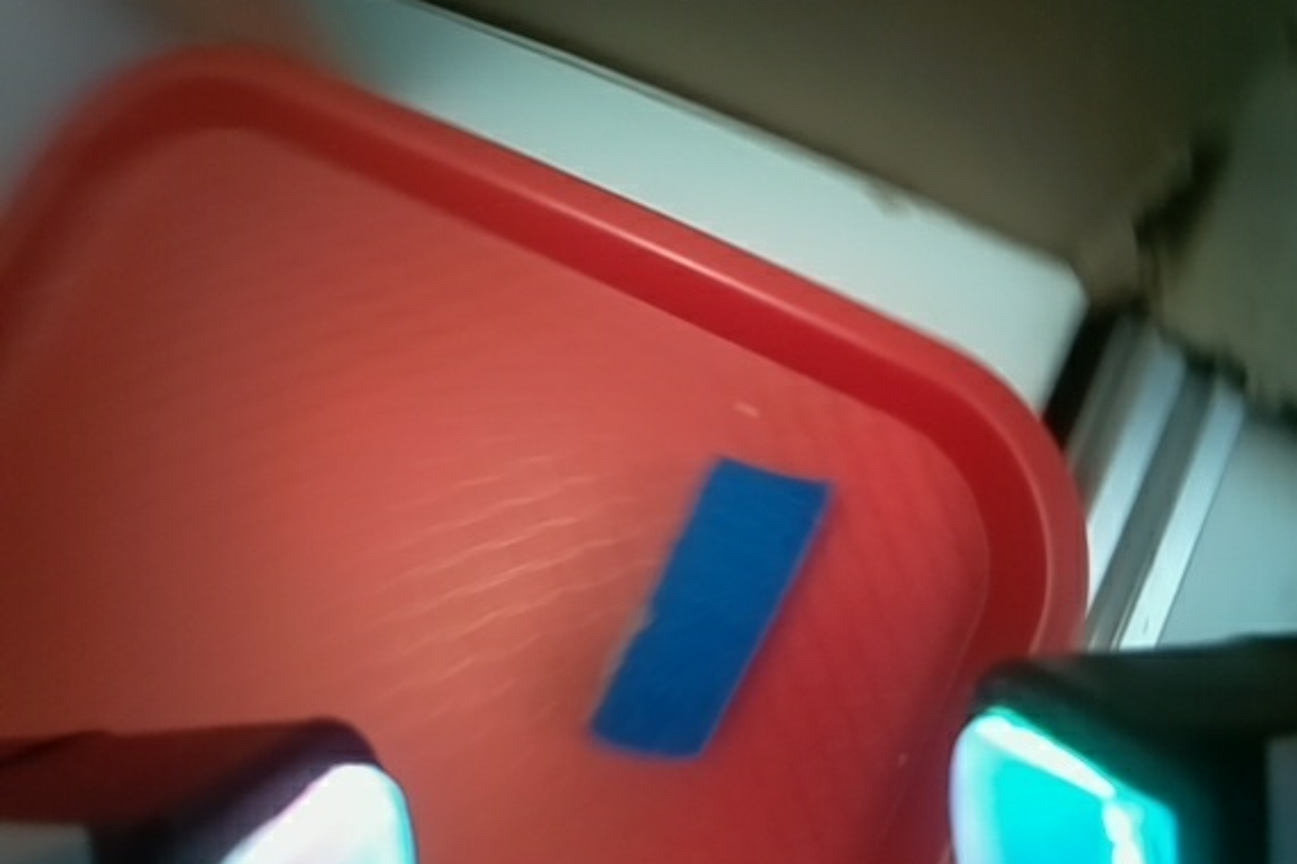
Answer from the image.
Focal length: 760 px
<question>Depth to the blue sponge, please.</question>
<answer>Around 17.3 cm</answer>
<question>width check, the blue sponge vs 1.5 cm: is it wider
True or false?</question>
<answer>True</answer>
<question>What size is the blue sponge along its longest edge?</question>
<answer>Around 7.0 cm</answer>
